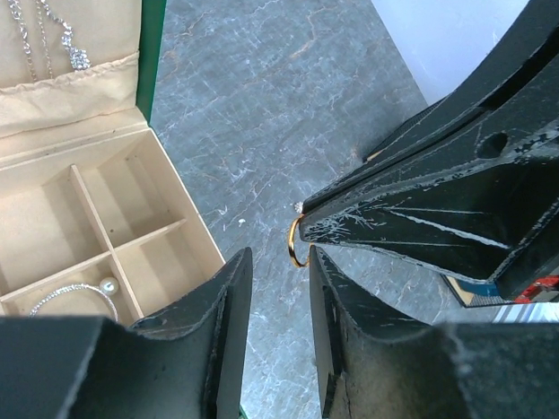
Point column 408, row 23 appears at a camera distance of 705 millimeters.
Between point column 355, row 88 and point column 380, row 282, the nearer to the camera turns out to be point column 380, row 282.
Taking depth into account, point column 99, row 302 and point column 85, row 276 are 25 millimeters apart.
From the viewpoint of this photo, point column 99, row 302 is 300 millimeters away.
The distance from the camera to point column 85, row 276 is 300 millimeters.
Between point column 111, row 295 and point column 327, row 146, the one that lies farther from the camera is point column 327, row 146.
